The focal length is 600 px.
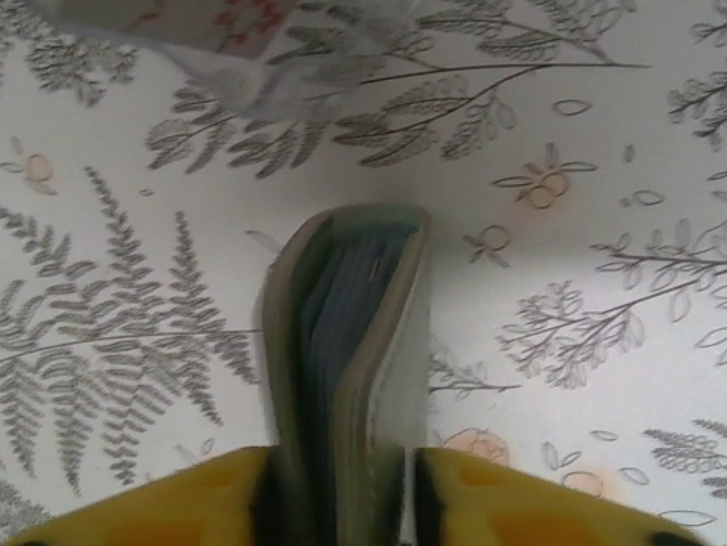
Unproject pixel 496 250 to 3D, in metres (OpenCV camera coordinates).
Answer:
(0.029, -0.005, 0.131)

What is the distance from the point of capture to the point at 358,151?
5.19 inches

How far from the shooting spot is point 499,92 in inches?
4.74

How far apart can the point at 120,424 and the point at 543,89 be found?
0.149 meters

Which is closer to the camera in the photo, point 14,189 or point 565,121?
point 565,121

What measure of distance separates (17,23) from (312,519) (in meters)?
0.139

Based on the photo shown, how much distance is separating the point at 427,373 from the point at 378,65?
0.069 meters

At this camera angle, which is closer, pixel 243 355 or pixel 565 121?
pixel 565 121

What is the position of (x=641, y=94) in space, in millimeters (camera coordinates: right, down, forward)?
(53, -34, 114)

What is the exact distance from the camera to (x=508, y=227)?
129 mm

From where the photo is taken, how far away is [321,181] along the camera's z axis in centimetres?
13.6

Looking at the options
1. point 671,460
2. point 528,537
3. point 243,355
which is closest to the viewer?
point 528,537

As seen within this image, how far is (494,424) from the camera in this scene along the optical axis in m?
0.146

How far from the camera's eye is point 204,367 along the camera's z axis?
163mm

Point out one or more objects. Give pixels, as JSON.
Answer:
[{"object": "folded card holder", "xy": [355, 347]}]

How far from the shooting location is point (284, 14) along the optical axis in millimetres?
123

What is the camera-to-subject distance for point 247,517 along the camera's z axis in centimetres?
6.9

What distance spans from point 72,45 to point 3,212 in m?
0.055
